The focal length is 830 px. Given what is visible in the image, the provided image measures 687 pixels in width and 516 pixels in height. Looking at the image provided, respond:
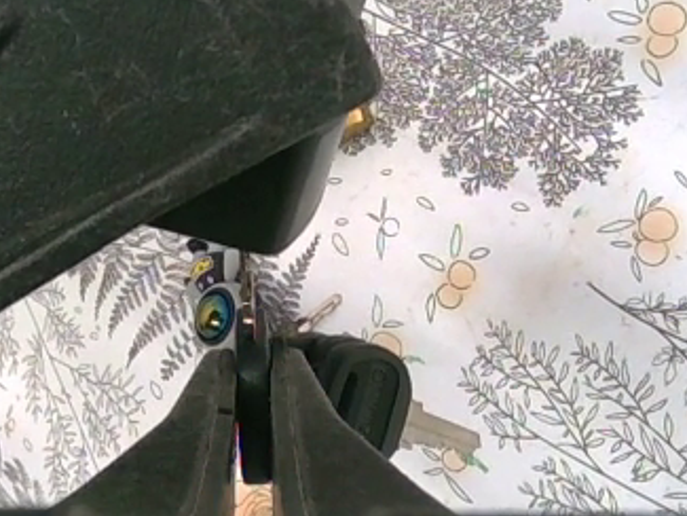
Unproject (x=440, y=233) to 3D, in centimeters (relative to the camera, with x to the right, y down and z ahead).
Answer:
(3.2, -0.8, 27.9)

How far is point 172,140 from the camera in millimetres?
83

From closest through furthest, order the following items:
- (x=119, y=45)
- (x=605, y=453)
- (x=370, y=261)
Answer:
(x=119, y=45) < (x=605, y=453) < (x=370, y=261)

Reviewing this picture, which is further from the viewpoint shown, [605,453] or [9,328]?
[9,328]

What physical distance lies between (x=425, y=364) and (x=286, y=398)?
0.165 meters

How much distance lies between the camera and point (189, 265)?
33.7 centimetres

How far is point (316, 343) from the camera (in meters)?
0.180

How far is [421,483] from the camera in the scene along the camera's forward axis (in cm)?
27.2

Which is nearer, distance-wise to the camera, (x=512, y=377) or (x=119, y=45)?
(x=119, y=45)

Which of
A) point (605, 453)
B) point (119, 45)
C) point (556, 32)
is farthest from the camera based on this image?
point (556, 32)

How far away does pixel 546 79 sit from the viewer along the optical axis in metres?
0.265

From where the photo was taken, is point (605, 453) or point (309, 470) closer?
point (309, 470)

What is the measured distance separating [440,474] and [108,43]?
0.714 feet

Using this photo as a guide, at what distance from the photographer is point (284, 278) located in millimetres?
312

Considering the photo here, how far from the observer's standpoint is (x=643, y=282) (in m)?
0.243

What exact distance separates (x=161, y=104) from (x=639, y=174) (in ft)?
0.640

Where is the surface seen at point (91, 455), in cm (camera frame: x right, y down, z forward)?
(-11.1, 8.7, 35.8)

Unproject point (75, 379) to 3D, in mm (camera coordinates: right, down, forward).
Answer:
(-123, 56, 369)

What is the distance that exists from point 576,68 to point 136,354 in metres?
0.208

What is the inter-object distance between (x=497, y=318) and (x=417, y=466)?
55 millimetres

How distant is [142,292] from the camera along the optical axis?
1.153 ft

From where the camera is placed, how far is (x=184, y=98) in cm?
8.2

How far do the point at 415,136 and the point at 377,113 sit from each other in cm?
1.9
